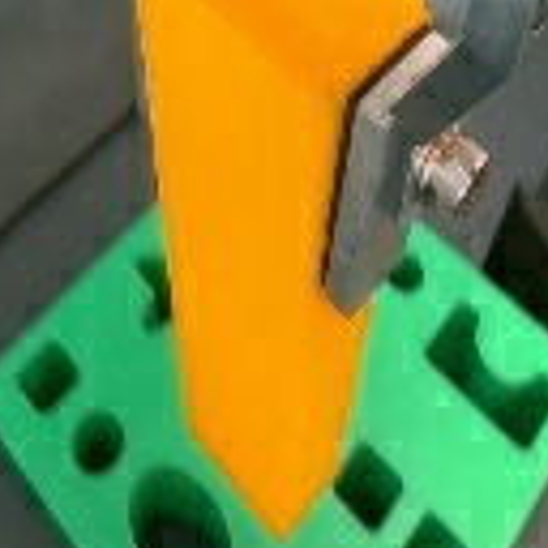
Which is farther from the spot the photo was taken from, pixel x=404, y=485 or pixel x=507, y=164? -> The farther one is pixel x=507, y=164.
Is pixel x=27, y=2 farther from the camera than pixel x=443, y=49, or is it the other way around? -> Pixel x=27, y=2 is the more distant one.
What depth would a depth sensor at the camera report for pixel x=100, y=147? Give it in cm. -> Close to 47.1 cm.
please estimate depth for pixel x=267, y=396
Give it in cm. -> It's about 18.0 cm away.
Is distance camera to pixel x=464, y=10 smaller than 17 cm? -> Yes
